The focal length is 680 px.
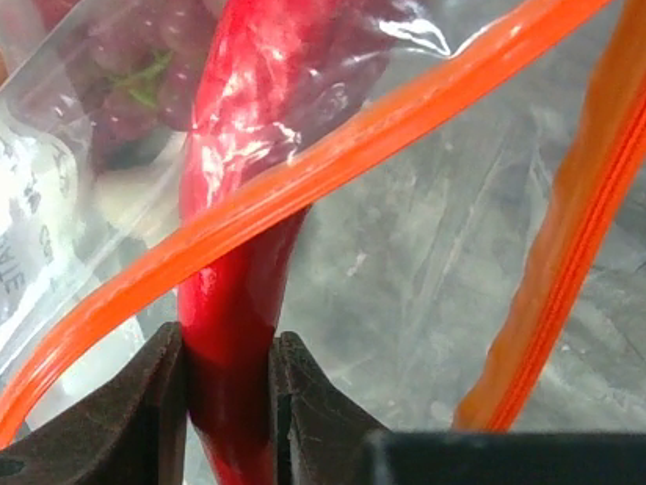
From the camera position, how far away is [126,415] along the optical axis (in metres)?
0.09

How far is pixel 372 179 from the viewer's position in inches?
8.12

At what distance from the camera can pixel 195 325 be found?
12.4 cm

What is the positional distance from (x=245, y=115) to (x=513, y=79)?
8.2cm

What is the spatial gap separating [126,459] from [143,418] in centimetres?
1.2

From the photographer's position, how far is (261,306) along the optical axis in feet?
0.41

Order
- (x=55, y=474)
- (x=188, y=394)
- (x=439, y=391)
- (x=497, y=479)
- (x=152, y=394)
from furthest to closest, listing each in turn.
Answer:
(x=439, y=391), (x=188, y=394), (x=152, y=394), (x=55, y=474), (x=497, y=479)

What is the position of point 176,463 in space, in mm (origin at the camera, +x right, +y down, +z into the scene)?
(-28, 42, 127)

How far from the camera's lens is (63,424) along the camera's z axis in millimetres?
86

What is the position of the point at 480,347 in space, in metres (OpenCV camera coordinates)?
(0.044, 0.030, 0.198)

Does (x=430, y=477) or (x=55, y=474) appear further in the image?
(x=55, y=474)

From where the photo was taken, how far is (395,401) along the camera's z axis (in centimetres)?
22.3

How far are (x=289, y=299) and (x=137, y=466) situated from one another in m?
0.15

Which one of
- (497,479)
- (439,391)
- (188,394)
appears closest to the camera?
(497,479)

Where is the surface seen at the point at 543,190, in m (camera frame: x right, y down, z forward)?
(0.054, -0.013, 0.176)

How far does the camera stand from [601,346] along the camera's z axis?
0.581 ft

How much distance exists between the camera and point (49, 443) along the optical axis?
80 millimetres

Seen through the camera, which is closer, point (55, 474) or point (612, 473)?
point (612, 473)

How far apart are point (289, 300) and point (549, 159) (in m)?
0.10

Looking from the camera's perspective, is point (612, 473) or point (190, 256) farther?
point (190, 256)

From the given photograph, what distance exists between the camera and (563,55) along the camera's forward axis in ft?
0.54

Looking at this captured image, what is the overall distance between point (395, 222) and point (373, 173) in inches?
0.62

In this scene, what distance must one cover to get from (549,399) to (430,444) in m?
0.17
